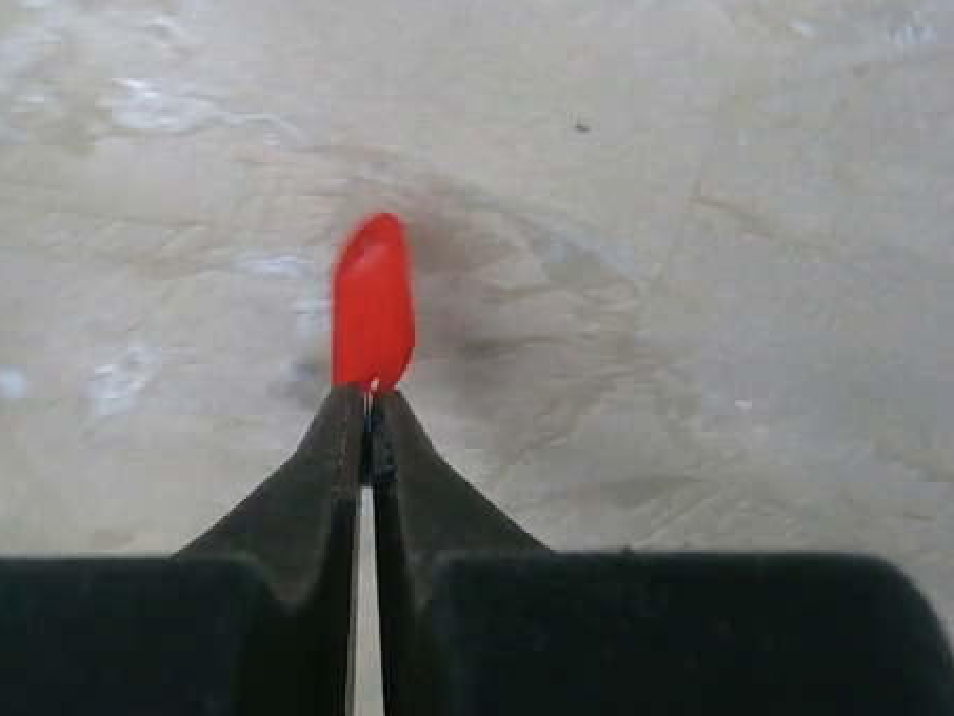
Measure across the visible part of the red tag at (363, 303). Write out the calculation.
Real size ≈ 1.8 cm
Endpoints: (333, 303), (411, 303)
Size in pixels = 411 - 333 = 78 px
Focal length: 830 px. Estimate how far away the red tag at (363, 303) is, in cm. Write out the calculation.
Depth = focal length · real size / size in pixels = 830 · 1.8 / 78 = 19.2 cm
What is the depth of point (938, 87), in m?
0.161
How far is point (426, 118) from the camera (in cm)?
17.9
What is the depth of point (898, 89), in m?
0.163
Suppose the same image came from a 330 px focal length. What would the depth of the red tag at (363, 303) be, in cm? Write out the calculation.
Depth = focal length · real size / size in pixels = 330 · 1.8 / 78 = 7.6 cm
